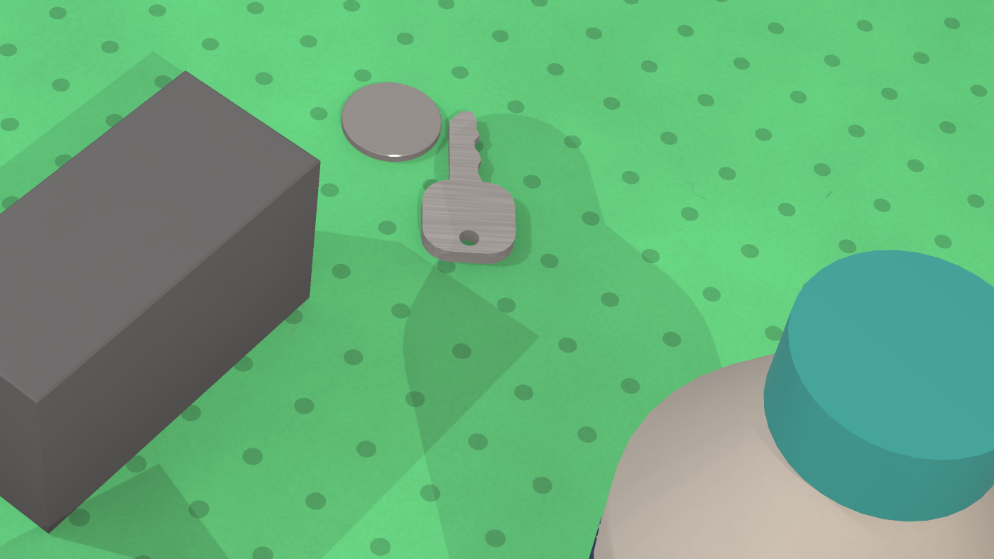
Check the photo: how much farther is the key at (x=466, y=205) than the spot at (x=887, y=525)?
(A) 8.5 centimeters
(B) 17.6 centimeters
(B) 17.6 centimeters
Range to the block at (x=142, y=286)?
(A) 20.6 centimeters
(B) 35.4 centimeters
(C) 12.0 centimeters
(B) 35.4 centimeters
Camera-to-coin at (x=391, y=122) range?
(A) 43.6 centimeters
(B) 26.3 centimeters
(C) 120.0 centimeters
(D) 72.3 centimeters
(A) 43.6 centimeters
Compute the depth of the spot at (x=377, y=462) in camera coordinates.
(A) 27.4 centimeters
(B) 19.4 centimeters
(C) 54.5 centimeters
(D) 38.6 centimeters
(D) 38.6 centimeters
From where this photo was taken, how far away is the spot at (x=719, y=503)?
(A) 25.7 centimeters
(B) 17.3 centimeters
(A) 25.7 centimeters
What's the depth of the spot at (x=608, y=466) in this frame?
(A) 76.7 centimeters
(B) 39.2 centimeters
(B) 39.2 centimeters
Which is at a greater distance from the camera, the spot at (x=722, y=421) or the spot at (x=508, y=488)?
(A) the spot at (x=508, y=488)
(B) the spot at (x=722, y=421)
(A) the spot at (x=508, y=488)
